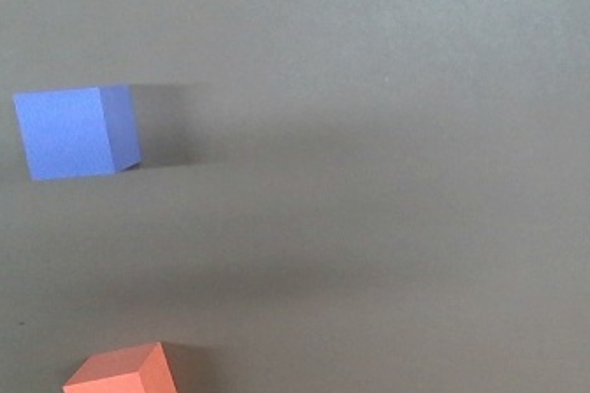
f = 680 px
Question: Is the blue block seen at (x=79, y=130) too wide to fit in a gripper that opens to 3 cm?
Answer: yes

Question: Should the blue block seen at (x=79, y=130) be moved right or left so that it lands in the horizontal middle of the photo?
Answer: right

